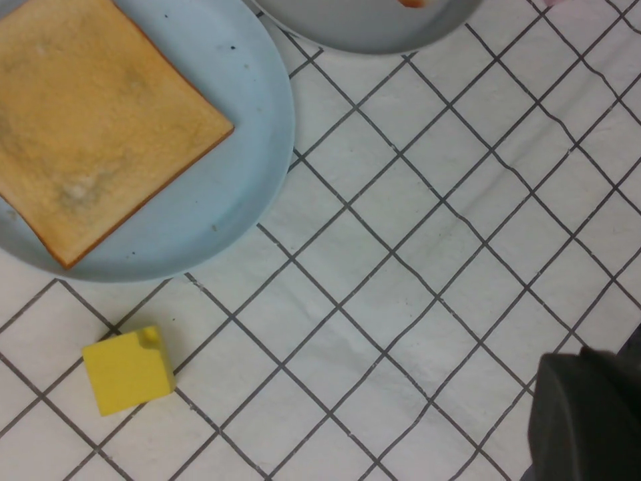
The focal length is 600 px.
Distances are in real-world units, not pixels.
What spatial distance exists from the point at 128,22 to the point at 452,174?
208 millimetres

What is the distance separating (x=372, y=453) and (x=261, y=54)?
24.2 cm

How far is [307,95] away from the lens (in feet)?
1.212

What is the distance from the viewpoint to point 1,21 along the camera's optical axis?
0.313m

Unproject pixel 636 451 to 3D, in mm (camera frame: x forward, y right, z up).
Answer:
(78, 41, -28)

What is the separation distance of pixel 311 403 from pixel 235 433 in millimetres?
45

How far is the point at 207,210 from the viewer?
34.9 centimetres

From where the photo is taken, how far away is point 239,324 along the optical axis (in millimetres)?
345

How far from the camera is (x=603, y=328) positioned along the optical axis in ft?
1.271

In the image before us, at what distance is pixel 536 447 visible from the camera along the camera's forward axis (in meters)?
0.112

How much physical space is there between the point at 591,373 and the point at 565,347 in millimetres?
305

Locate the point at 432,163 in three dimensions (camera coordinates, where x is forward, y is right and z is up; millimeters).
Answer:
(380, 71, 49)

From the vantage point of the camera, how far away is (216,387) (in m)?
0.338

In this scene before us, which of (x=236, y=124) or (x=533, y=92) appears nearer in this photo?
(x=236, y=124)

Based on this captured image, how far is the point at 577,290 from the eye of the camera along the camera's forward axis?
1.270ft

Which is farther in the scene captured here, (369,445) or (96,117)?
(369,445)

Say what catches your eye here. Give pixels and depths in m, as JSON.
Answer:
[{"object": "yellow cube", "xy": [127, 369], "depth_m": 0.299}]

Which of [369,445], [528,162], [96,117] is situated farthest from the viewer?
[528,162]
